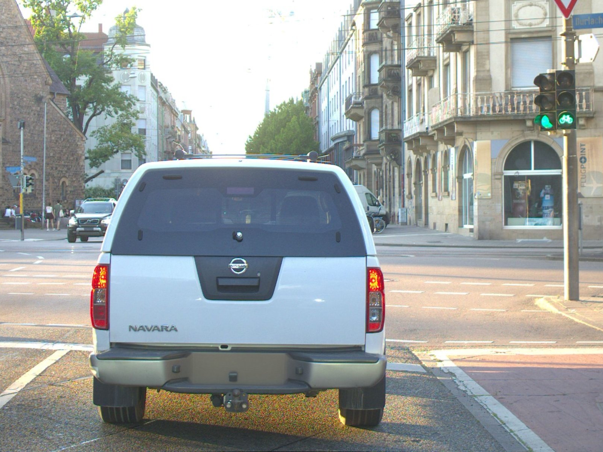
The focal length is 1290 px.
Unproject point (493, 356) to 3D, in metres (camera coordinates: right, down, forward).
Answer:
(1.82, 1.23, 12.23)

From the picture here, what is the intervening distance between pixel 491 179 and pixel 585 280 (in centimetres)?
2698

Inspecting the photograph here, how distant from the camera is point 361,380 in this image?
727 centimetres

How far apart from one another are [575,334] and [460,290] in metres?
6.24

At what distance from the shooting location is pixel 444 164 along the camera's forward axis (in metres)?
61.6

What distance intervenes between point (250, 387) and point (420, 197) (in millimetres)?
63176

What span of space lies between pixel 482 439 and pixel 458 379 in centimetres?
262

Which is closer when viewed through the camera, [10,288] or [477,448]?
[477,448]

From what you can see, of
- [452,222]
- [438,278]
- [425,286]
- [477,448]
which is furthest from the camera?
[452,222]

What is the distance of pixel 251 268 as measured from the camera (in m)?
7.32

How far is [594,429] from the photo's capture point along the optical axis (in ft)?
27.8

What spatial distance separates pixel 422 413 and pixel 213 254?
2585 mm

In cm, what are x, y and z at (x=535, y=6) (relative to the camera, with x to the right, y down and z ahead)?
(883, -822, 4876)

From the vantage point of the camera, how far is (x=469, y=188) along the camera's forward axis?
54243 mm

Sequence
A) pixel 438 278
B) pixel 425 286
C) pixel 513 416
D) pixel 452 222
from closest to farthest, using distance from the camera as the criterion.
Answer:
pixel 513 416
pixel 425 286
pixel 438 278
pixel 452 222

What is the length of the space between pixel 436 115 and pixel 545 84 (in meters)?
11.0

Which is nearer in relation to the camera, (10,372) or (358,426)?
(358,426)

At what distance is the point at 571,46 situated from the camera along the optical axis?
48.2 m

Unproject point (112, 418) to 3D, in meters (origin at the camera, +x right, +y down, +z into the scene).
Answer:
(-1.19, 1.20, 8.07)

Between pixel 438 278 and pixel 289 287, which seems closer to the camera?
pixel 289 287

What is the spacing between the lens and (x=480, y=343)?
1332 centimetres

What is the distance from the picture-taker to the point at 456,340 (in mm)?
13738

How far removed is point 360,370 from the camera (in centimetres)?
728
